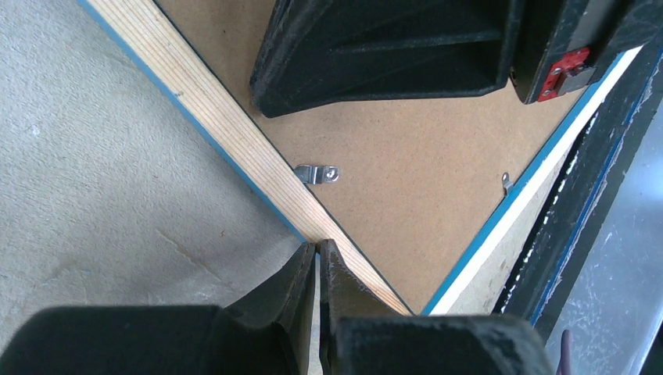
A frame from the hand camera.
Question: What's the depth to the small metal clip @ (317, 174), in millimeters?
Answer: 146 mm

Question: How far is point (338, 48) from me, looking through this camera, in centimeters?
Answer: 9.3 cm

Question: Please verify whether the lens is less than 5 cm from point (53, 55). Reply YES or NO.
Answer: NO

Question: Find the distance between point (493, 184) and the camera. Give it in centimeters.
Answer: 22.7 cm

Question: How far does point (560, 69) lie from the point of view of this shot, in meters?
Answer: 0.079 m

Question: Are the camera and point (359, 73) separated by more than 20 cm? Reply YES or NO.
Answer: NO

